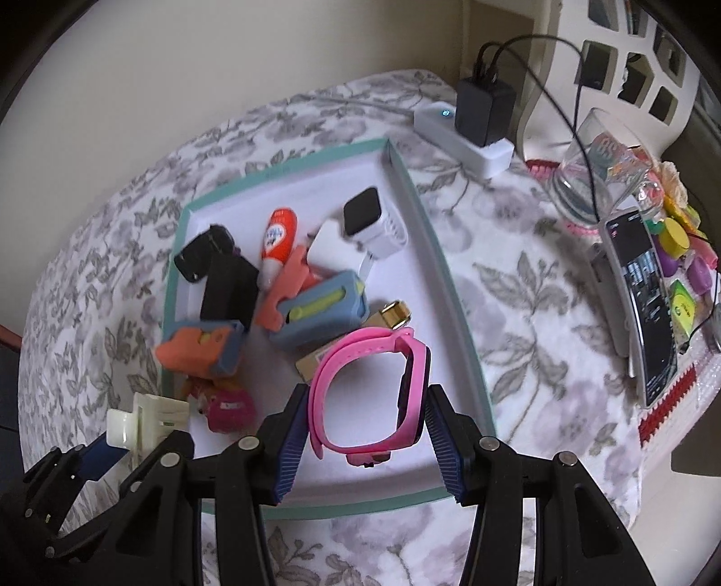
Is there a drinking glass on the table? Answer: Yes, there is
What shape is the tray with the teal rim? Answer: Rectangular
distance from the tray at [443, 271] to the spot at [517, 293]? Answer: Close to 0.067 metres.
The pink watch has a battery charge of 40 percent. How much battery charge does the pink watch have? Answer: The pink watch has 40 percent battery charge.
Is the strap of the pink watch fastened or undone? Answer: Fastened in a loop
